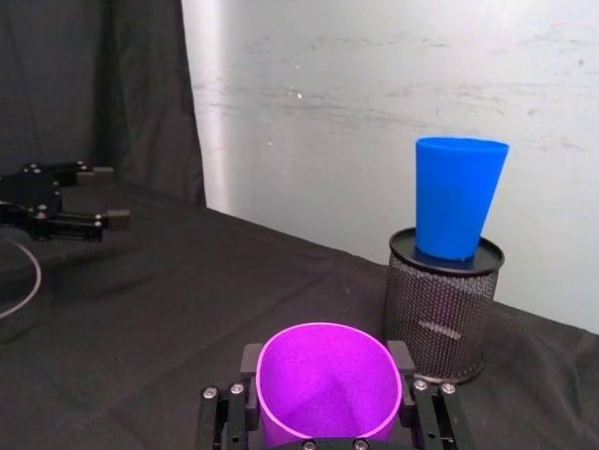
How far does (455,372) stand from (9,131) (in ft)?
2.680

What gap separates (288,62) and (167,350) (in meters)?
0.704

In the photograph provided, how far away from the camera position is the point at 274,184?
973 millimetres

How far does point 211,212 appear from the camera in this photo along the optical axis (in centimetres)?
66.2

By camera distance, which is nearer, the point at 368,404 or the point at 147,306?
the point at 368,404

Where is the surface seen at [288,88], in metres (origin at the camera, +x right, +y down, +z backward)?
(-0.026, -0.302, -0.871)

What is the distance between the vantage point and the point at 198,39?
3.232 feet

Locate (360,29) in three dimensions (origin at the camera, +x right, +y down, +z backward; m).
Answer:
(0.114, -0.367, -0.736)

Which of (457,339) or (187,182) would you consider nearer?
(457,339)

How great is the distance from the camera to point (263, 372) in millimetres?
151

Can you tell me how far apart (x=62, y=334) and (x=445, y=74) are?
0.664 meters

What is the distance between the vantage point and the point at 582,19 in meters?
0.543

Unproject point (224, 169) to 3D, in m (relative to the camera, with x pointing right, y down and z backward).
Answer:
(-0.205, -0.152, -1.069)

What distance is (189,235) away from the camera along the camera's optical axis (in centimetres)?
56.3

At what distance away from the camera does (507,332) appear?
1.174ft

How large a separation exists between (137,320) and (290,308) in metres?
0.147

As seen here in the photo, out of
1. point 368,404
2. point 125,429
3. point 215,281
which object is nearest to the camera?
point 368,404

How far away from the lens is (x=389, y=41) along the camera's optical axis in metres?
0.709

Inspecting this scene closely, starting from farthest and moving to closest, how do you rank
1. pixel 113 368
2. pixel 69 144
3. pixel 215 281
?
pixel 69 144
pixel 215 281
pixel 113 368

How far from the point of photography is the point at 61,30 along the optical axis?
2.345ft

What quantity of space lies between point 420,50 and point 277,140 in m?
0.378

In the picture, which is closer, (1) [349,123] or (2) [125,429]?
(2) [125,429]

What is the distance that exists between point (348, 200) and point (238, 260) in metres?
0.416
